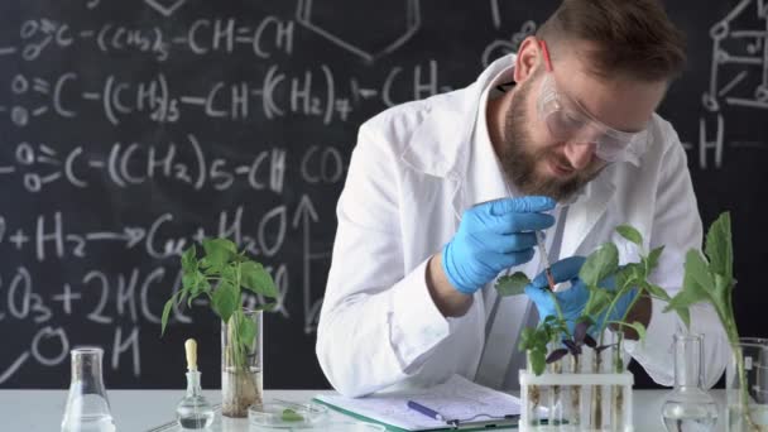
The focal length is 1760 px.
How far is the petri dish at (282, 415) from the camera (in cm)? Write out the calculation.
Endpoints: (248, 413), (325, 417)
Actual size ~ 9.1 cm
Size in pixels = sqrt((325 - 248)**2 + (417 - 413)**2) = 77 px
Distance from the camera = focal length * actual size / size in pixels = 1760 * 9.1 / 77 = 208.0 cm
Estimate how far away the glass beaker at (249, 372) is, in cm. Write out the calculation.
Endpoints: (243, 311), (243, 417)
Actual size ~ 12.6 cm
Size in pixels = 417 - 311 = 106 px
Distance from the camera = focal length * actual size / size in pixels = 1760 * 12.6 / 106 = 209.2 cm
